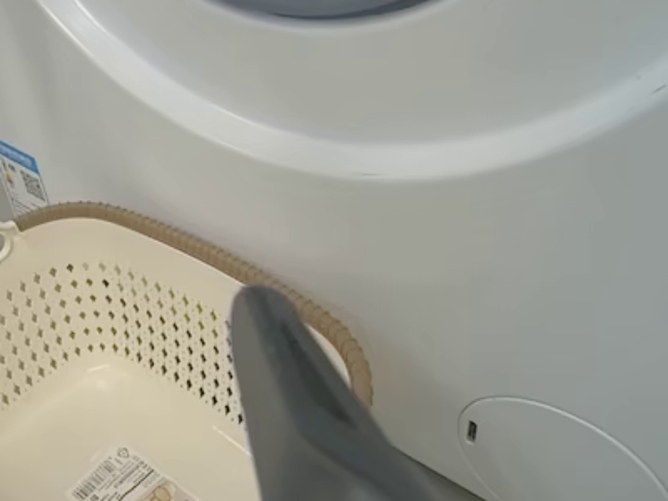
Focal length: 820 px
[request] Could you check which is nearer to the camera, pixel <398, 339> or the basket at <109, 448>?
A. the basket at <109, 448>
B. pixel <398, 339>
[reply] B.
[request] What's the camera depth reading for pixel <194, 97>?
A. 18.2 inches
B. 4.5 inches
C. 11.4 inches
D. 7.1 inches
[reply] A.
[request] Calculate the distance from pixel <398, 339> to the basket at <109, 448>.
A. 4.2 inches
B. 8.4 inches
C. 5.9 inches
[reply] B.
